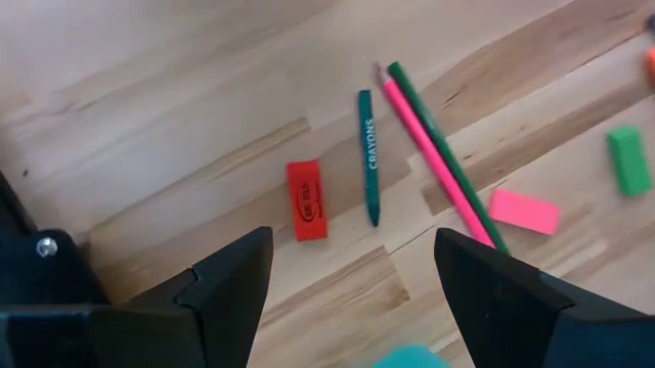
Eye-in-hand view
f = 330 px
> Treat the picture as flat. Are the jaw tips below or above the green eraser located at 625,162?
below
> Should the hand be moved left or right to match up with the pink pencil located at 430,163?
right
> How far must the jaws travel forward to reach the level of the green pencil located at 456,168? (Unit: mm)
approx. 122 mm
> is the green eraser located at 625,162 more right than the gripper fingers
yep
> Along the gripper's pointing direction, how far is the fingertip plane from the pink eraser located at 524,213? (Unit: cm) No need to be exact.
approx. 12 cm
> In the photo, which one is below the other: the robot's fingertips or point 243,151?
the robot's fingertips
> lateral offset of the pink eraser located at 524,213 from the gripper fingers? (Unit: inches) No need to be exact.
right by 5 in
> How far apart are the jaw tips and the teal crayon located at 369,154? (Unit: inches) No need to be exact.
approx. 4 in
